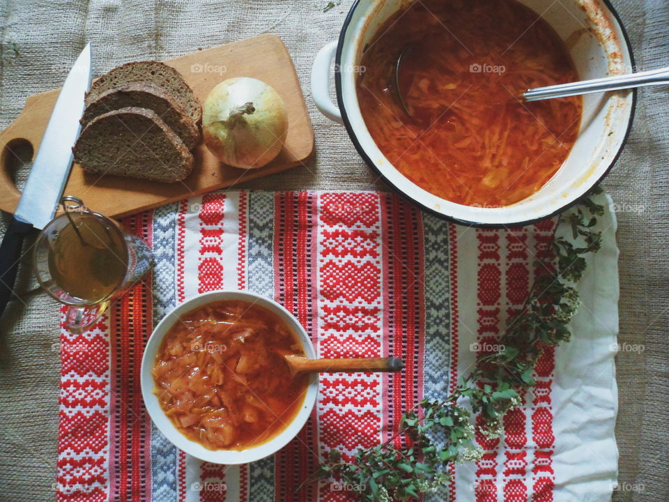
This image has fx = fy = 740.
estimated width of the white ceramic bowl @ <167, 422> - 15cm
the whole onion grip opening - 7cm
the soup in bowl @ <228, 377> physical width - 15cm
depth at the whole onion - 63cm
